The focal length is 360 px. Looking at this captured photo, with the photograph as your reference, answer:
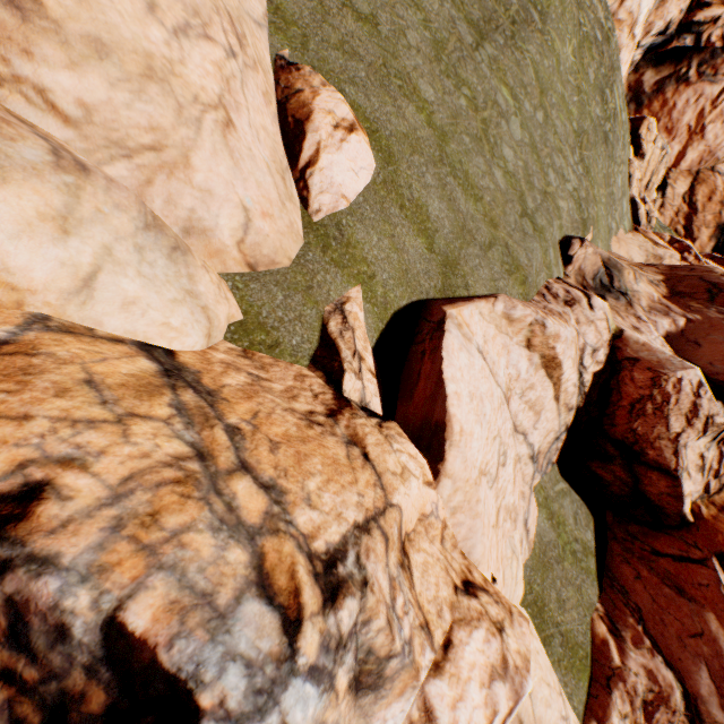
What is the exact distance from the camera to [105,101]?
193 inches

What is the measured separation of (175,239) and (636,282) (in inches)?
773

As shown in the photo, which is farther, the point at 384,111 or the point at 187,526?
the point at 384,111

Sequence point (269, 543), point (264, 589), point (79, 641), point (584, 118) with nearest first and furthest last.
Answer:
point (79, 641), point (264, 589), point (269, 543), point (584, 118)

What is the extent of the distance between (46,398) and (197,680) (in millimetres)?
2302

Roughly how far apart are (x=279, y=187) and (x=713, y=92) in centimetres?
5902

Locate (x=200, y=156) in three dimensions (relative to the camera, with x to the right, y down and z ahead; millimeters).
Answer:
(-2533, -3226, 5688)

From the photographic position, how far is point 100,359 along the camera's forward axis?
3.51 m

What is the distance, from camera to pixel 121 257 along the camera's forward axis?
419cm

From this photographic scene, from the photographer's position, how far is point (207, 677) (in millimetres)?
2115

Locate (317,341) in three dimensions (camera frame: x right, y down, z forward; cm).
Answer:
(-84, -39, 677)

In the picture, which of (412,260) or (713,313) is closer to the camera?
(412,260)

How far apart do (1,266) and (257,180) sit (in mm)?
4247

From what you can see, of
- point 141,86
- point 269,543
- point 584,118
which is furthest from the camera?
point 584,118

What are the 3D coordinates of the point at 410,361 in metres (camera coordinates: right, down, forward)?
(1.11, -0.01, 8.37)

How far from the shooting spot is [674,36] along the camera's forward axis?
35.1 metres

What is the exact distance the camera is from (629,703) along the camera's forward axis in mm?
9828

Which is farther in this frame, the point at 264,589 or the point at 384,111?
the point at 384,111

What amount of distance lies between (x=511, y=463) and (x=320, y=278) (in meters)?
7.45

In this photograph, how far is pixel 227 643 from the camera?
2193 millimetres

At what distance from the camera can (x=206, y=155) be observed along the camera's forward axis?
5.77m

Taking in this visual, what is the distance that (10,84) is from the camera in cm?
443

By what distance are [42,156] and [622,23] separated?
147 ft
